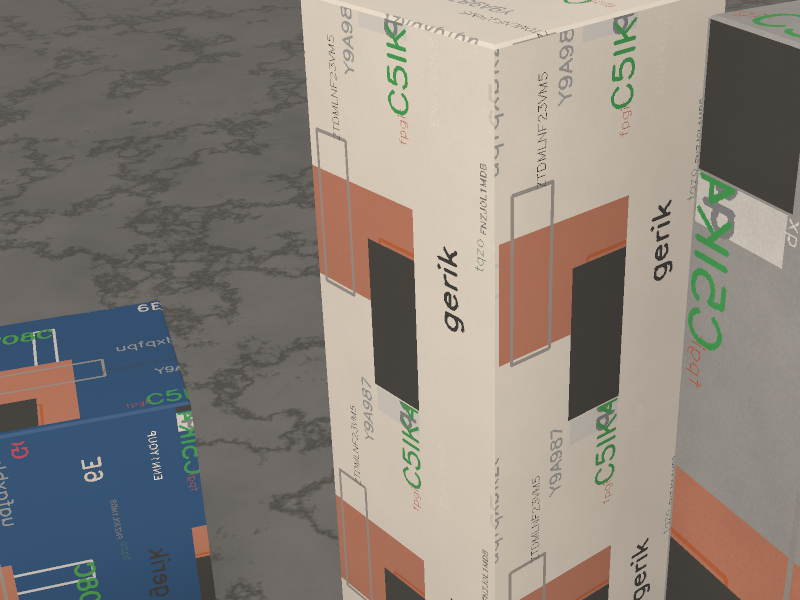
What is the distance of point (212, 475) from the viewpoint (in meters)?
0.480

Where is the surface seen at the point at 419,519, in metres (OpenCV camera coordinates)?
(0.005, 0.059, 0.335)

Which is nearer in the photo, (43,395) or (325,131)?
(325,131)

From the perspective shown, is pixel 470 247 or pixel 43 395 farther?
pixel 43 395

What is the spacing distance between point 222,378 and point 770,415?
0.322 metres

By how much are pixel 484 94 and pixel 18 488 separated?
0.661ft

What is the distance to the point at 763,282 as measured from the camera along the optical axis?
0.841 feet

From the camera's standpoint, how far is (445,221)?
0.933 feet

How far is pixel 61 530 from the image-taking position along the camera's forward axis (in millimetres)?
387

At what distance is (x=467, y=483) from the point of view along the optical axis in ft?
1.020

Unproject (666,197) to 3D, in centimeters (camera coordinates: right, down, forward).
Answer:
(6.5, -2.5, 30.6)

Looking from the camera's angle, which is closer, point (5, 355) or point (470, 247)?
point (470, 247)

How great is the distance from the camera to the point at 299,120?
0.853 metres

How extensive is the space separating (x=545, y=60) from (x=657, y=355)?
0.319ft

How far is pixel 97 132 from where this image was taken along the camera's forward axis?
84.5 cm

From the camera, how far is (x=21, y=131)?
853 millimetres

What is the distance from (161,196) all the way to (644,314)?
1.547 ft

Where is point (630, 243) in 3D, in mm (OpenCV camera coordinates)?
(56, -14, 303)

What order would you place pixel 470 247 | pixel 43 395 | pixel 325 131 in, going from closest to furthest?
pixel 470 247 → pixel 325 131 → pixel 43 395

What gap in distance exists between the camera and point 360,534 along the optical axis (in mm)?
364

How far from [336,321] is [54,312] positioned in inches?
12.21

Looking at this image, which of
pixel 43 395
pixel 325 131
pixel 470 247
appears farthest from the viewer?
pixel 43 395

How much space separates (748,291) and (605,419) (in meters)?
0.071
